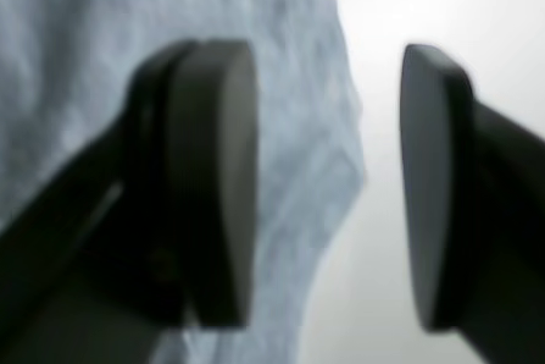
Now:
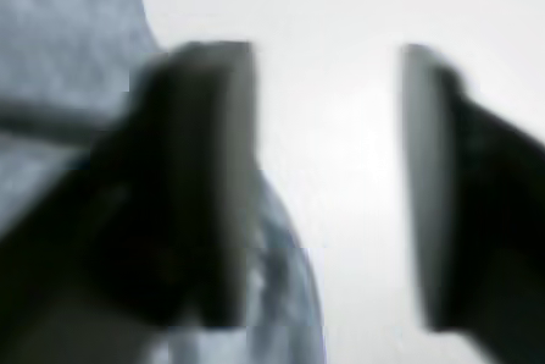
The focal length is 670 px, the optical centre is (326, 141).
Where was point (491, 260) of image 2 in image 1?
on the gripper
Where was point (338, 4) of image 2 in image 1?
out of view
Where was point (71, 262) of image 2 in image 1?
on the gripper
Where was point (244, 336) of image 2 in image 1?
out of view
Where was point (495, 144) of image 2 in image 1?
on the gripper
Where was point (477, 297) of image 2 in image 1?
on the gripper
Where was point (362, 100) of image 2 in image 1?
out of view
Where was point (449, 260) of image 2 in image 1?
on the gripper
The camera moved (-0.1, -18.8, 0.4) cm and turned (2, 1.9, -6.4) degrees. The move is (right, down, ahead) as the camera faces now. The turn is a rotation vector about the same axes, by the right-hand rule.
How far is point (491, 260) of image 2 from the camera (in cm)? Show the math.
Same point in image 1: it moves with the camera, so can't triangulate
Depth by eye ≈ 8.7 cm
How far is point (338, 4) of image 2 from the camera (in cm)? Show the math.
Same point in image 1: out of view, so can't triangulate
Depth by eye ≈ 27.3 cm
